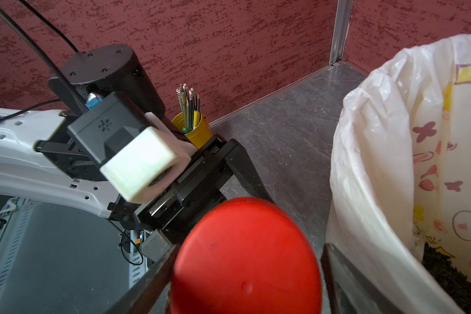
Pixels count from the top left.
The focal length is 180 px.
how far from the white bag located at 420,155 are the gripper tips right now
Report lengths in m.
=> It's 0.250 m.
